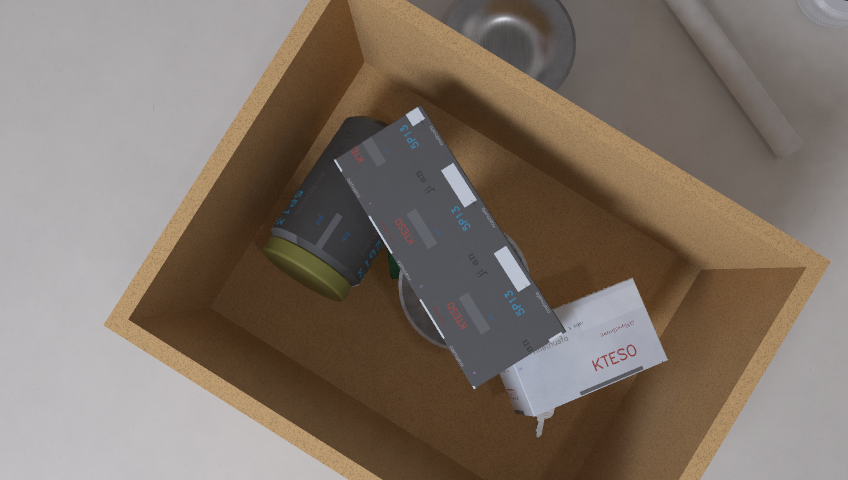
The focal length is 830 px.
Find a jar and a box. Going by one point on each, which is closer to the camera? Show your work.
Jar: at (327, 223), depth ≈ 66.7 cm
Box: at (449, 247), depth ≈ 58.5 cm
Depths: 58.5 < 66.7
Closer to the camera: box
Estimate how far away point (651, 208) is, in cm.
67.2
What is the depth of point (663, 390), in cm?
69.1
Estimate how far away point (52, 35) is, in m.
0.798
